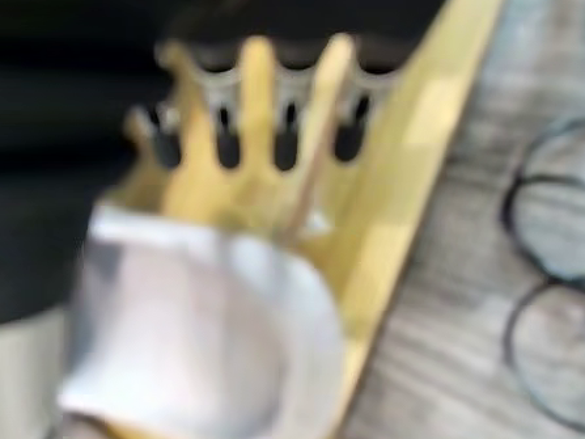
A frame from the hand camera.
What's the range from the camera to point x=490, y=11?
=> 12.7 inches.
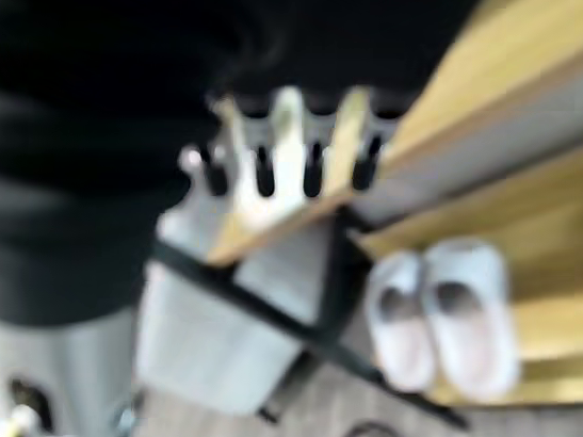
What's the range from the camera to point x=113, y=410?
=> 4.5 inches.
